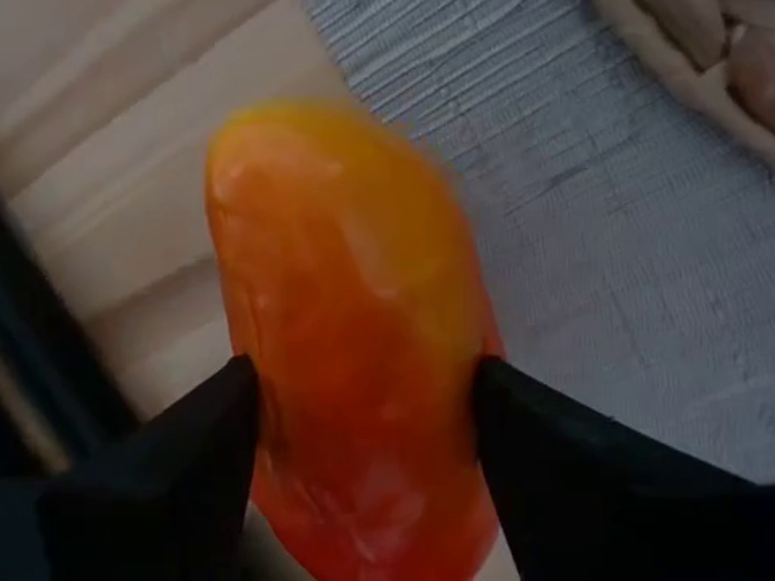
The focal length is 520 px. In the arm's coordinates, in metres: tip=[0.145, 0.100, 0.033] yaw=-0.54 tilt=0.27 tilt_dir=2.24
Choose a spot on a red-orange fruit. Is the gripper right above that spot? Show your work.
Red-orange fruit: at (359, 323)
Where the gripper would land: (370, 386)
Gap right in the image ≈ 0.000 m
Gap up in the image ≈ 0.017 m
Image right, in the arm's axes = (cos(yaw), sin(yaw)) = (cos(-0.54), sin(-0.54)) = (0.858, -0.514)
Image up, in the arm's axes = (-sin(yaw), cos(yaw)) = (0.514, 0.858)
Move = gap right * image right + gap up * image up = 0.000 * (0.858, -0.514) + 0.017 * (0.514, 0.858) = (0.009, 0.015) m
Target = tip + move = (0.145, 0.100) + (0.009, 0.015) = (0.154, 0.115) m
Distance to move = sqrt(0.009^2 + 0.015^2) = 0.017 m
Lined up (within 0.02 m)? 0.017 < 0.02, so yes
